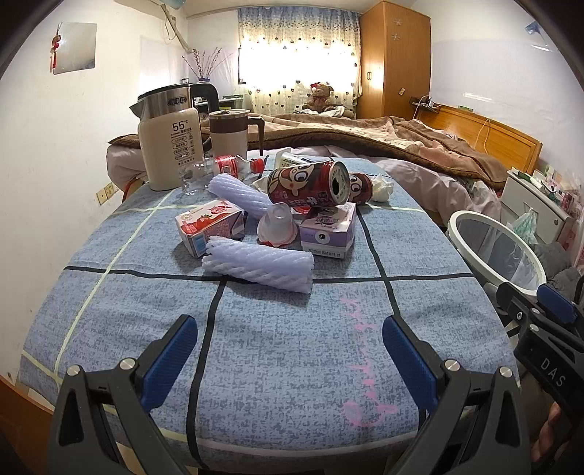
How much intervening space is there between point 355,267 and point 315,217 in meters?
0.068

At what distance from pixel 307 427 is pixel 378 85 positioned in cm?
252.8

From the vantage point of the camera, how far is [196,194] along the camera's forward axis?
367 mm

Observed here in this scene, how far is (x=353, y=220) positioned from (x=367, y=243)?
0.115 feet

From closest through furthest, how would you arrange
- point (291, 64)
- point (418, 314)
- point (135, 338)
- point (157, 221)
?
point (135, 338), point (418, 314), point (157, 221), point (291, 64)

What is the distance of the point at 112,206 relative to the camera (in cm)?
115.3

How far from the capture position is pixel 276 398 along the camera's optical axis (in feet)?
0.412

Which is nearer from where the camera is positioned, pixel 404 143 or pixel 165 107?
pixel 165 107

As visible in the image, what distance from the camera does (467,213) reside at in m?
0.342

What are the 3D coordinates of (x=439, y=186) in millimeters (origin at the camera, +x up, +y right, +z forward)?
(241, 557, 669)

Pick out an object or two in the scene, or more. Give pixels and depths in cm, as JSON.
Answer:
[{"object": "blue-covered table", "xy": [277, 351], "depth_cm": 15.4}]

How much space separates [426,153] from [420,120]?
1.308 meters

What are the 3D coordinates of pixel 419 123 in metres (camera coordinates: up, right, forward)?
(1.106, 1.129, 1.467)

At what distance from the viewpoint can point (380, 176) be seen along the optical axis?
0.335 m

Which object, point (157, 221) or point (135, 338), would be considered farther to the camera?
point (157, 221)

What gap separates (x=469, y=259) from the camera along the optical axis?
0.244 meters

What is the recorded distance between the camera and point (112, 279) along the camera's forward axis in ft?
0.669

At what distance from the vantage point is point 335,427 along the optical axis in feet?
0.357
